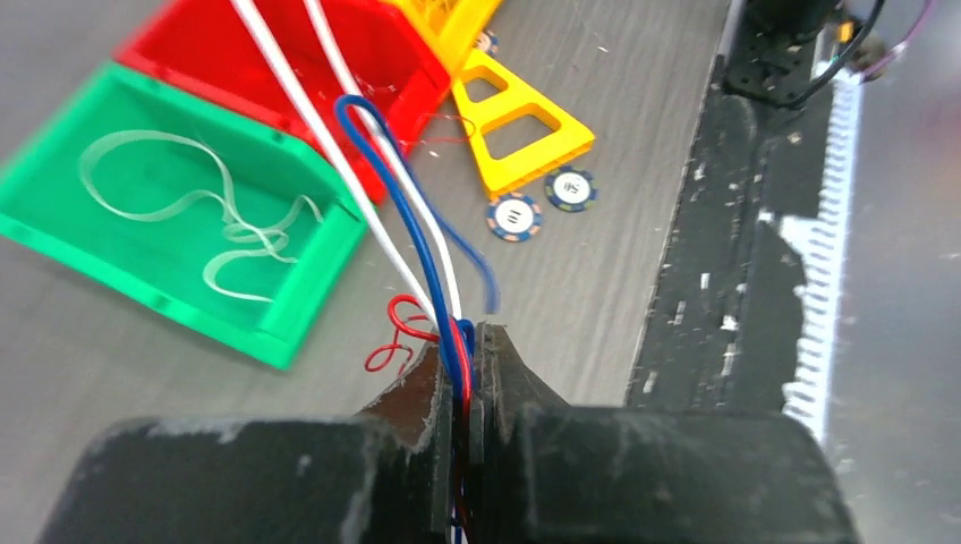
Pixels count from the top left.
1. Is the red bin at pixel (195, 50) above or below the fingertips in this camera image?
Above
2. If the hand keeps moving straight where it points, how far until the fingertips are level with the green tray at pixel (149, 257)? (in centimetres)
Approximately 14.2 centimetres
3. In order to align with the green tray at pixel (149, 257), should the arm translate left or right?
Left
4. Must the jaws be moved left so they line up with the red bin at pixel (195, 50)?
Yes
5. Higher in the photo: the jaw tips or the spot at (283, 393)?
The jaw tips
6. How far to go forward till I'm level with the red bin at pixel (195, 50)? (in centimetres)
Approximately 26.2 centimetres
